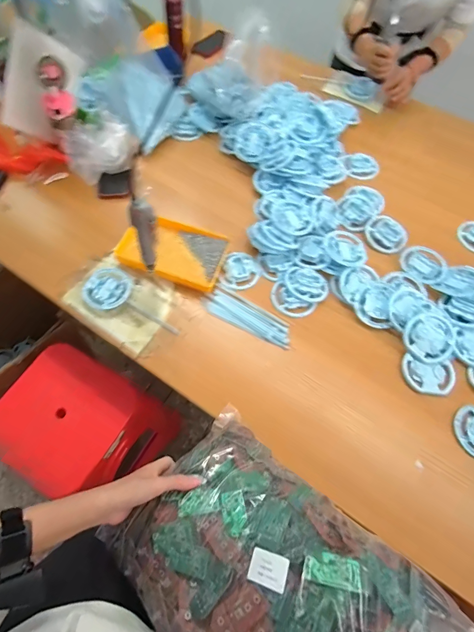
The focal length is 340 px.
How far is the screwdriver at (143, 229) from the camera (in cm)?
66.4
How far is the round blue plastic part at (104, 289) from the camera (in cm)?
77.4
